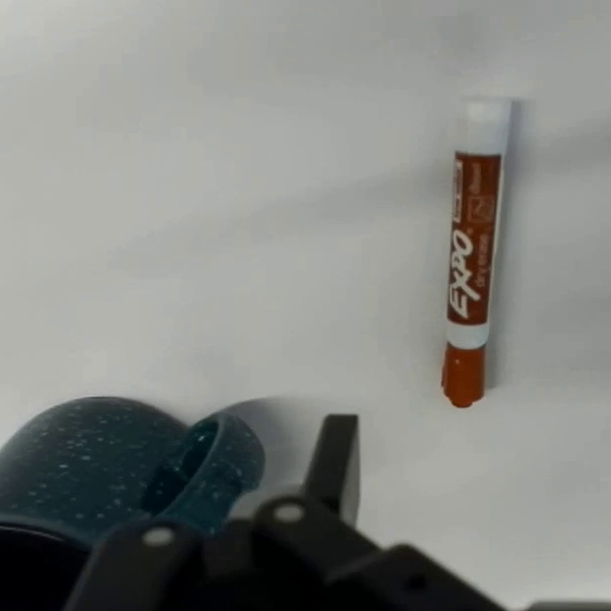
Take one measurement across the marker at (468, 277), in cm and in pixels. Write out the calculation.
Real size ≈ 12.3 cm
Edges: (456, 406), (486, 98)
Size in pixels = √((486 - 456)² + (406 - 98)²) = 309 px
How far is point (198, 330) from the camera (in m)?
0.300
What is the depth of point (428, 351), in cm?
30.8
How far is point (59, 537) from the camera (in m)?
0.233
